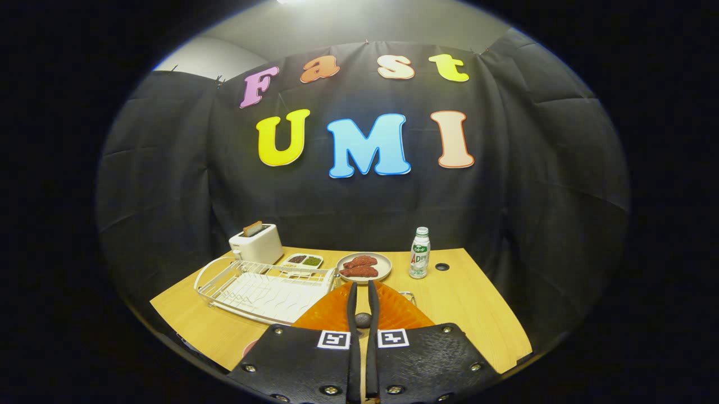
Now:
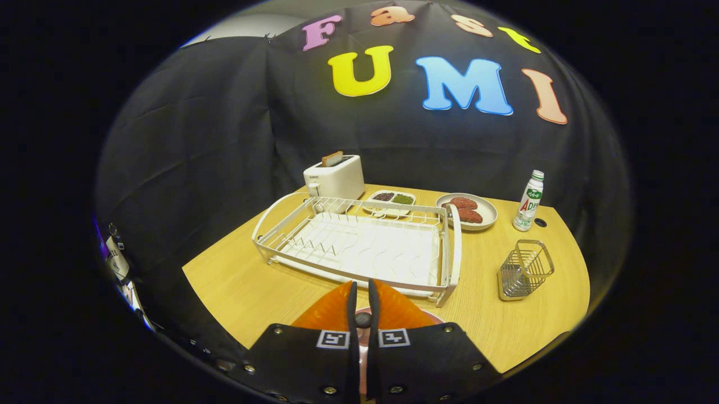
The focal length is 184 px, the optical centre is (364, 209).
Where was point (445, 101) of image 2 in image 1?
[348, 168]
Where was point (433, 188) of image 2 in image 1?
[343, 248]
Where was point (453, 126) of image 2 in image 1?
[356, 191]
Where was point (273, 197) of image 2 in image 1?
[212, 253]
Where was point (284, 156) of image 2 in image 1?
[219, 216]
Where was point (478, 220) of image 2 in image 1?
[374, 274]
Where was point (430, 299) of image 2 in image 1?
hidden
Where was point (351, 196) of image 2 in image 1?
[268, 260]
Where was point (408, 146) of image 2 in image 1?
[316, 212]
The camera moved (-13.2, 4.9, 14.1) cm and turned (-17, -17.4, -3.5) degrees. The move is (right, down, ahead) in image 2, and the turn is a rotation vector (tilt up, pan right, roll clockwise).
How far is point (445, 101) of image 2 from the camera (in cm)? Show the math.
Same point in image 1: (348, 168)
Lens distortion: too large to triangulate
Depth ≈ 52.7 cm
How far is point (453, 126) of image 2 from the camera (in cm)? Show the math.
Same point in image 1: (356, 191)
Lens distortion: too large to triangulate
Depth ≈ 57.0 cm
